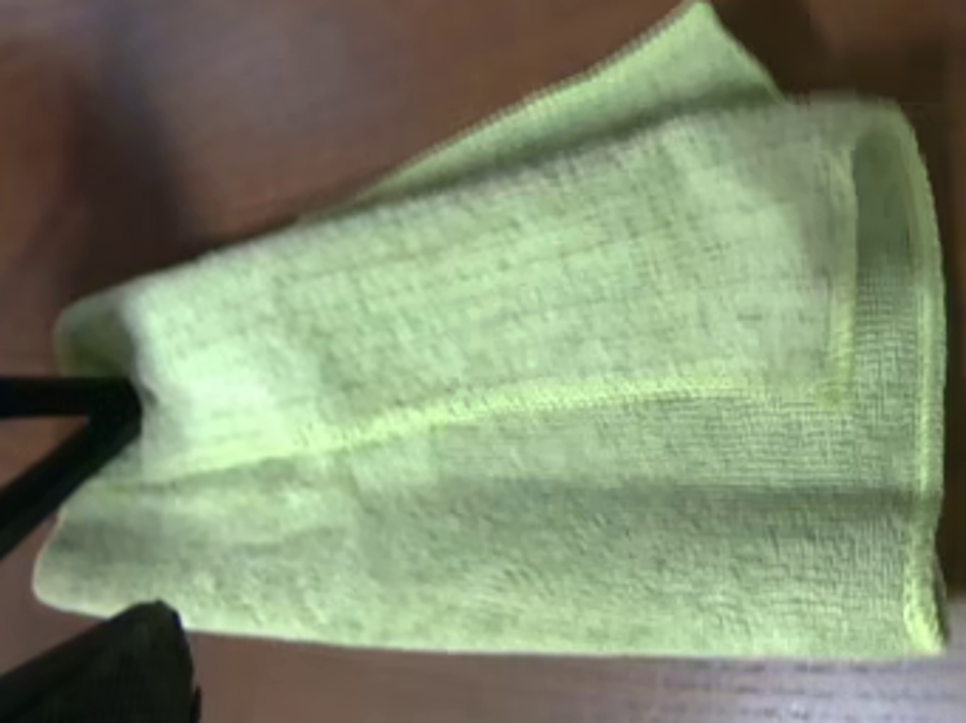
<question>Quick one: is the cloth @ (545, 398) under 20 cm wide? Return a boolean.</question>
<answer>true</answer>
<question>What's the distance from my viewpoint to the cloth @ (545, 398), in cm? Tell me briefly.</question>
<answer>The cloth @ (545, 398) appears at a camera distance of 20.6 cm.</answer>
